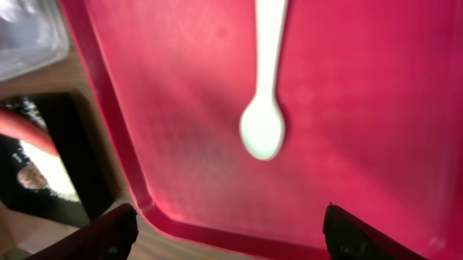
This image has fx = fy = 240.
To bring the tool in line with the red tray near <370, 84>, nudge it right.
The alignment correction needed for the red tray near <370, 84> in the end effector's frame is 8.7 cm right and 3.7 cm up.
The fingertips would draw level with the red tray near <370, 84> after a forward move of 7.1 cm.
